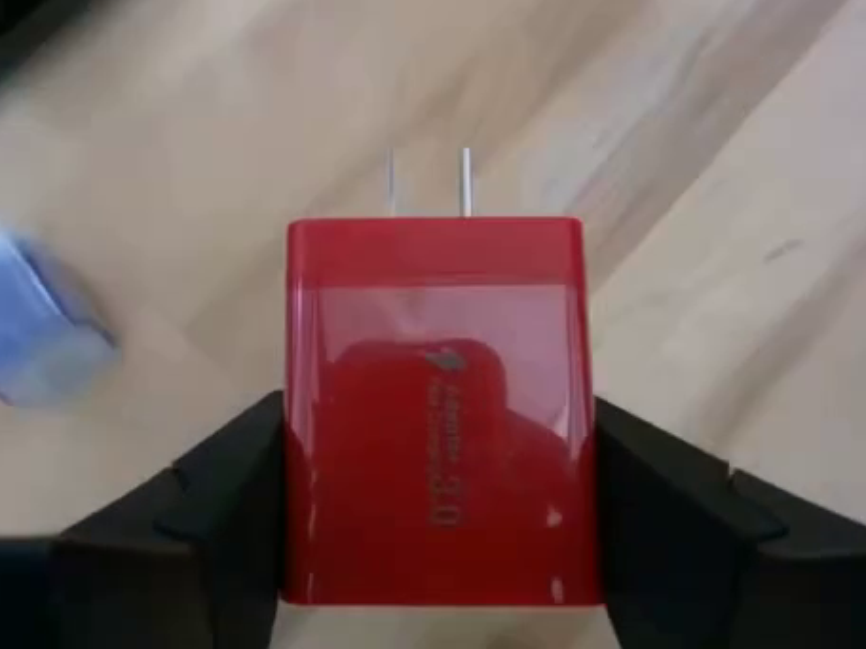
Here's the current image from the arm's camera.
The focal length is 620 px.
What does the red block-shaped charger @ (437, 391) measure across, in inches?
Approximately 1.7 inches.
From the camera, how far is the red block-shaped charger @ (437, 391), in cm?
Approximately 8.6 centimetres.
